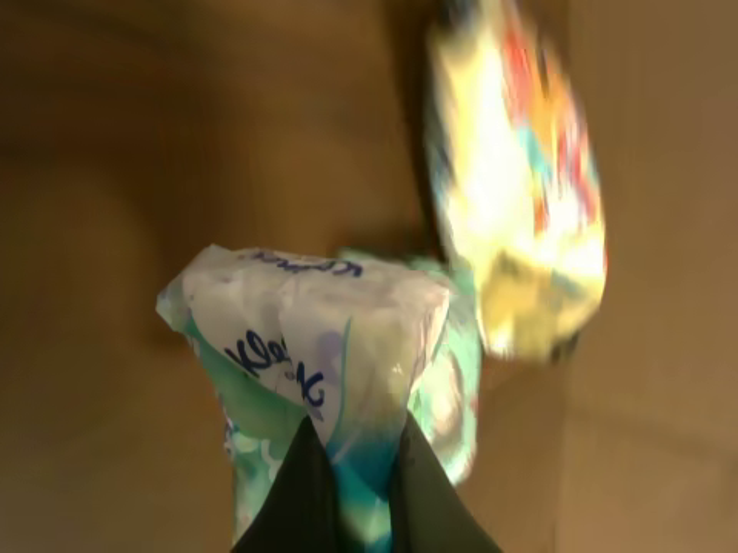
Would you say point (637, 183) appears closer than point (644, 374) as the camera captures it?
Yes

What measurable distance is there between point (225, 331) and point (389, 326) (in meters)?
0.035

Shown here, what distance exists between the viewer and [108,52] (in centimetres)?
12.5

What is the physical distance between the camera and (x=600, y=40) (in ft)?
1.334

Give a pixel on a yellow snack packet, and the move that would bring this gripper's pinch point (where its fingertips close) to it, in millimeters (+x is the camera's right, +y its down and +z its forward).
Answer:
(520, 200), offset (78, -71, 150)

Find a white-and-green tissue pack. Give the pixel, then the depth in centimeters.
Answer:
(305, 338), 8.2 centimeters

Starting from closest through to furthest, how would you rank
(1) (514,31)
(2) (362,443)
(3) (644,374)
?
(2) (362,443), (1) (514,31), (3) (644,374)

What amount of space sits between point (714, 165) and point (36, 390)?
45.0 cm

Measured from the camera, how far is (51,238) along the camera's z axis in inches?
4.66

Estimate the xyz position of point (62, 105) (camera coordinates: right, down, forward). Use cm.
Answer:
(-7.5, -4.2, 11.8)

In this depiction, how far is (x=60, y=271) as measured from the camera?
121 millimetres

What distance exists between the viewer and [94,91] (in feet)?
0.405

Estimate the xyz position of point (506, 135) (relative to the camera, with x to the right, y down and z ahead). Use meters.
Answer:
(0.061, -0.063, 0.225)

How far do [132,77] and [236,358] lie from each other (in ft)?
0.284

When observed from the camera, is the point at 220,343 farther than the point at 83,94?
No

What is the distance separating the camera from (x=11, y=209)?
4.37 inches

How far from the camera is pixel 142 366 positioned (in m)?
0.140

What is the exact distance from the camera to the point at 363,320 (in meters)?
0.079

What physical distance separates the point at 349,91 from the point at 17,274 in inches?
5.41
